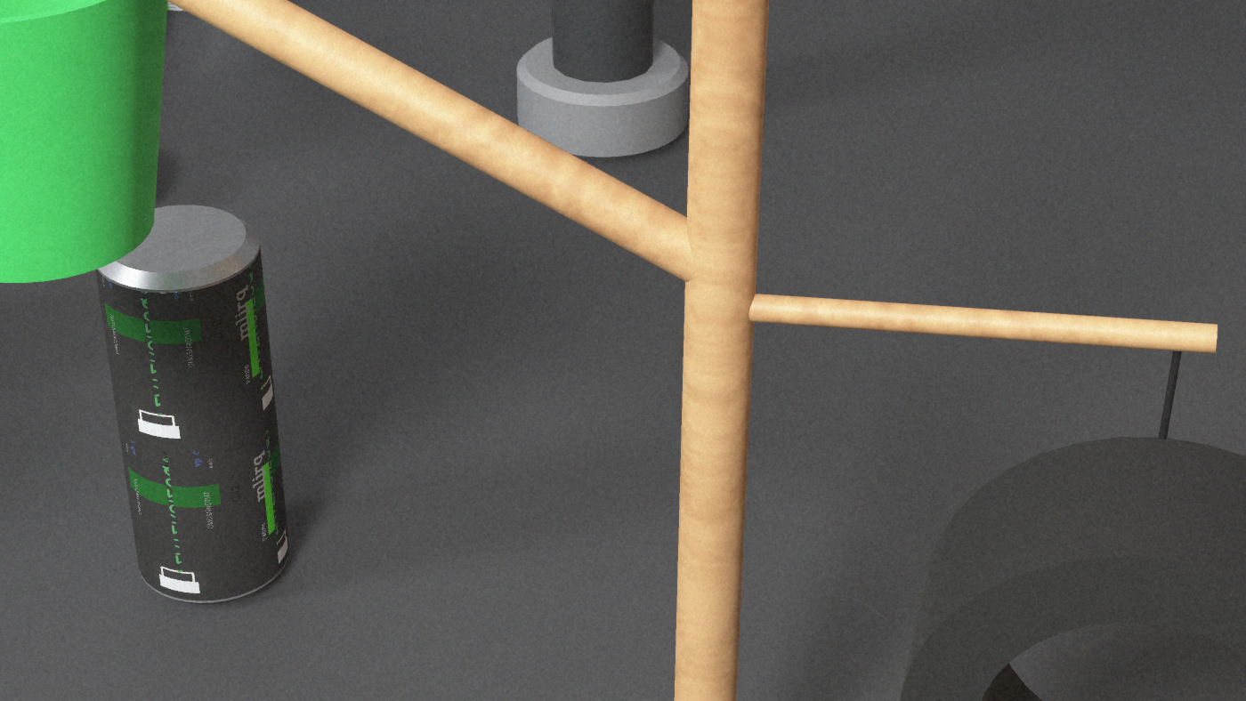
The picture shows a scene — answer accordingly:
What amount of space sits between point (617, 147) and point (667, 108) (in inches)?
1.23

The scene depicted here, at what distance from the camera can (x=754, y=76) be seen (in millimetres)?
474

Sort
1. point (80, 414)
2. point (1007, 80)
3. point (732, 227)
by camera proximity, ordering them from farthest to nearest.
point (1007, 80) → point (80, 414) → point (732, 227)

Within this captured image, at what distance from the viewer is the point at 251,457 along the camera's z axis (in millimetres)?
716

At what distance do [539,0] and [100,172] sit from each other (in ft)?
2.280

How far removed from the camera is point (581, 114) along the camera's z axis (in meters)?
1.014

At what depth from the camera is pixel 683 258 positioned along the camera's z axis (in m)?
0.501

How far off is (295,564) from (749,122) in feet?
1.127

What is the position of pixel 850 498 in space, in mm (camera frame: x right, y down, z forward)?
(85, 56, 799)

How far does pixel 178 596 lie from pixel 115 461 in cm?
9.8

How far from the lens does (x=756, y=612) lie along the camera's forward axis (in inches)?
29.20

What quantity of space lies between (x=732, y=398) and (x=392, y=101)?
0.109 metres

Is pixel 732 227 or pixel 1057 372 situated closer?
pixel 732 227

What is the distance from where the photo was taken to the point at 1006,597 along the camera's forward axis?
18.93 inches

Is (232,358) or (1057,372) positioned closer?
(232,358)

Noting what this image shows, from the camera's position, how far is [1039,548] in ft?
1.579

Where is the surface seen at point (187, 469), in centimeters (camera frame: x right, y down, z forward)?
(-14.5, 3.9, 70.7)

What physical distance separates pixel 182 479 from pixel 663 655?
17.2 centimetres

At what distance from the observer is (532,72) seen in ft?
3.387

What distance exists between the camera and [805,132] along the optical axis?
1057 millimetres

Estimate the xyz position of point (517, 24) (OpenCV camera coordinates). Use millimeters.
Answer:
(-58, -179, 1167)

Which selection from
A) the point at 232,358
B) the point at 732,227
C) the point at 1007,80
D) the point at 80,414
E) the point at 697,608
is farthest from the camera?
the point at 1007,80

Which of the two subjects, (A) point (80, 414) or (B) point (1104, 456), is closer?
(B) point (1104, 456)
